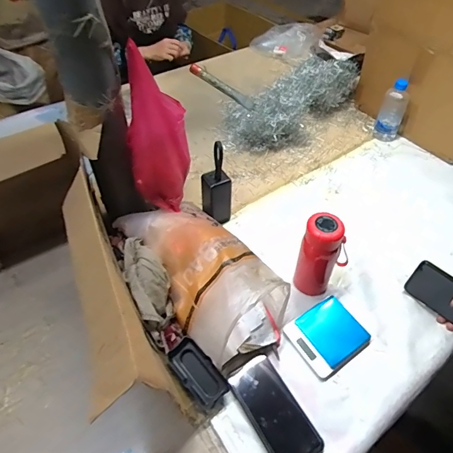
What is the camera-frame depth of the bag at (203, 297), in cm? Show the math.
Edge pixels: (147, 212), (270, 344)
Physical size across the view ≈ 34.5 cm
Size in the image = sqrt((270 - 147)^2 + (344 - 212)^2) = 180 px
Focal length ≈ 370 px
Depth = focal length * physical size / size in the image = 370 * 34.5 / 180 = 70.9 cm
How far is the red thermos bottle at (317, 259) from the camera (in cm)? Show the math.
Edge pixels: (330, 213), (311, 296)
Physical size across the view ≈ 16.1 cm
Size in the image = sqrt((330 - 311)^2 + (296 - 213)^2) = 85 px
Depth = focal length * physical size / size in the image = 370 * 16.1 / 85 = 70.1 cm
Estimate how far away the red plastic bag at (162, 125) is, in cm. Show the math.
Edge pixels: (133, 42), (152, 205)
Physical size across the view ≈ 31.3 cm
Size in the image = sqrt((152 - 133)^2 + (205 - 42)^2) = 164 px
Depth = focal length * physical size / size in the image = 370 * 31.3 / 164 = 70.6 cm
